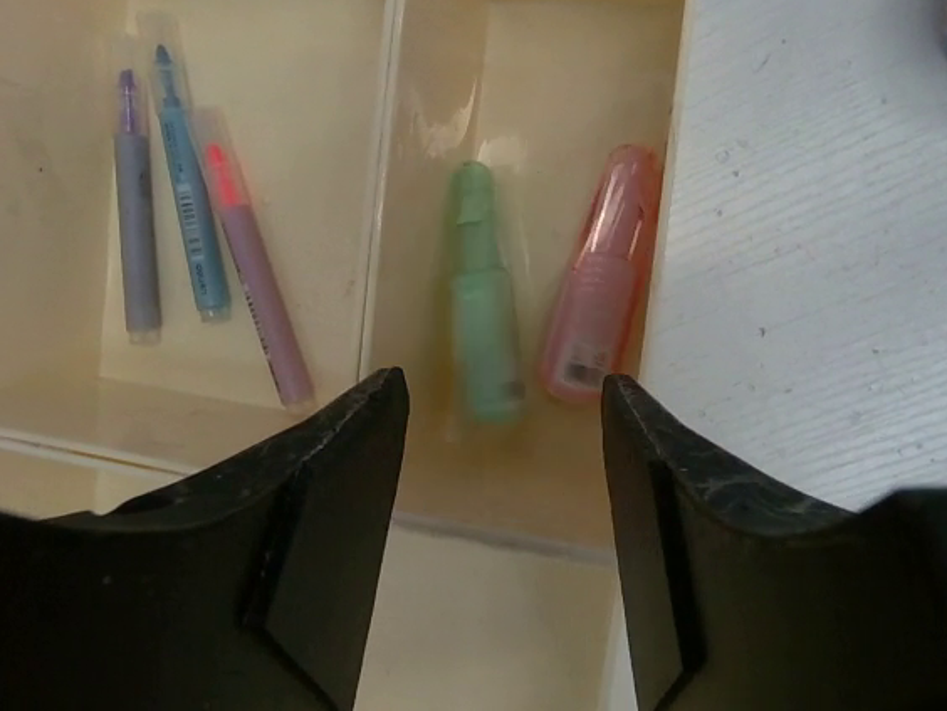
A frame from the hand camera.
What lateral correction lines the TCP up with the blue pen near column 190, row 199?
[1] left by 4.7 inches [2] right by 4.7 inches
1
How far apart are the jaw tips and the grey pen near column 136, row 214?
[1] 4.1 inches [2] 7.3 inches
2
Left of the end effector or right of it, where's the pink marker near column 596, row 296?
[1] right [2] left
1
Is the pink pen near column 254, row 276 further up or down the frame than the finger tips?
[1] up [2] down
1
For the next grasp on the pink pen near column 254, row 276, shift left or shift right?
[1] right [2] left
2
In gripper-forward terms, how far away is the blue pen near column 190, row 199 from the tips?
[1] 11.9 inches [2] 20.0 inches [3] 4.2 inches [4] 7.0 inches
3
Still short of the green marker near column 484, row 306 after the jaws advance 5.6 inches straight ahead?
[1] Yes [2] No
2
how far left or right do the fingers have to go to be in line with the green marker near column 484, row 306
left by 0.3 inches
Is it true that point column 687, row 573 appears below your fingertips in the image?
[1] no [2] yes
2
